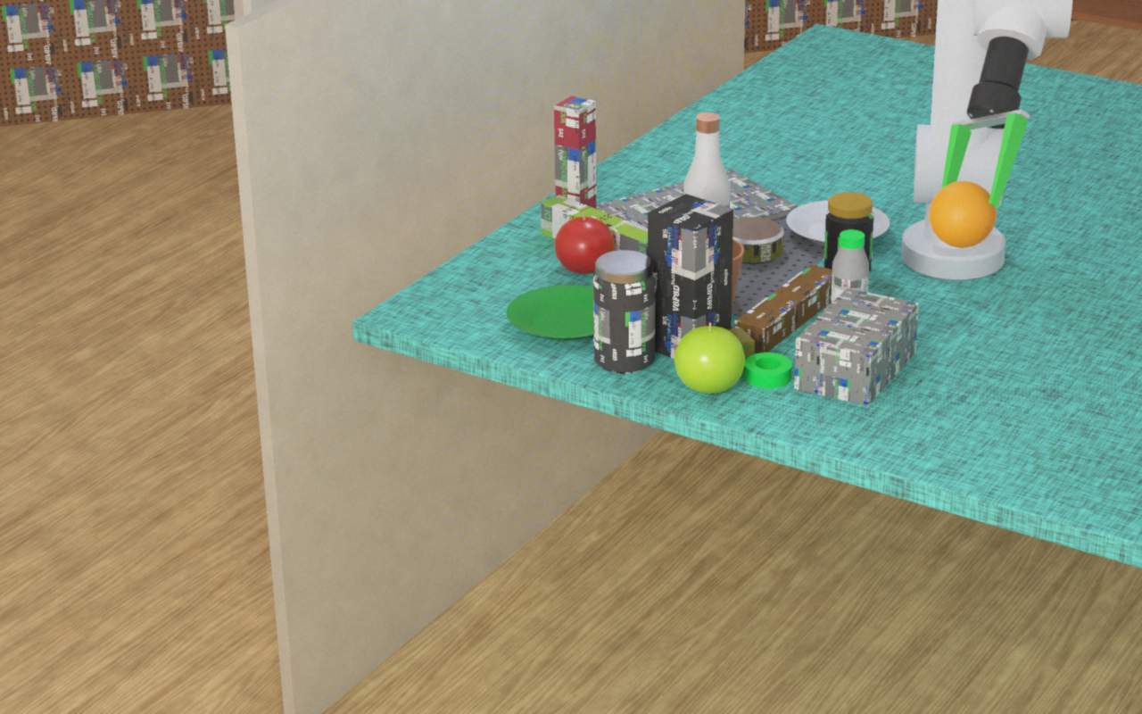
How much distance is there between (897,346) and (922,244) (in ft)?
1.02

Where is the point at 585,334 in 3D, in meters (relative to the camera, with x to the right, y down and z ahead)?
(0.019, -0.029, 2.969)

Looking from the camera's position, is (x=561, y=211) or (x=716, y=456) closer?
(x=561, y=211)

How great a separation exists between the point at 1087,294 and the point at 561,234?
0.69 meters

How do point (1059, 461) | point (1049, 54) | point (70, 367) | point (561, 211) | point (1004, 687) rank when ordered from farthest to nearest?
point (1049, 54) → point (70, 367) → point (1004, 687) → point (561, 211) → point (1059, 461)

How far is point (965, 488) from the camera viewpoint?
2.64m

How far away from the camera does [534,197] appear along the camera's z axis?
3.63 meters

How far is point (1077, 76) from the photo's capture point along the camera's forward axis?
3.77 m

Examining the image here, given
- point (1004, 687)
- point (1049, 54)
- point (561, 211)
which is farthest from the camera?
point (1049, 54)

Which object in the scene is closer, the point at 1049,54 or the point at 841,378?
the point at 841,378

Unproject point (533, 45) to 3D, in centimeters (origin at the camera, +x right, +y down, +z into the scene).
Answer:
(-5.5, -46.4, 352.7)

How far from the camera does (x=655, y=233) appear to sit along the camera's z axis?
287.0 cm

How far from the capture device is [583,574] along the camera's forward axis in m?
3.79

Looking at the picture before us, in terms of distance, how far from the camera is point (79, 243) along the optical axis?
4945 millimetres

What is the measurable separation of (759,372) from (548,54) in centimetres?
89.8

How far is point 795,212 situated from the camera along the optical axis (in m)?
3.27

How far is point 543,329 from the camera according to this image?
117.96 inches

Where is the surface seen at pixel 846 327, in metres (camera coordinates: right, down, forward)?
(0.331, -0.035, 2.845)

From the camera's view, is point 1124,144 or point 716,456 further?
point 716,456

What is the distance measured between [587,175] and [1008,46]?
26.16 inches

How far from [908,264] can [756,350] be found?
0.32 metres

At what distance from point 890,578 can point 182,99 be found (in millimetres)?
2527

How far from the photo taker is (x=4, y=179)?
525.1 centimetres
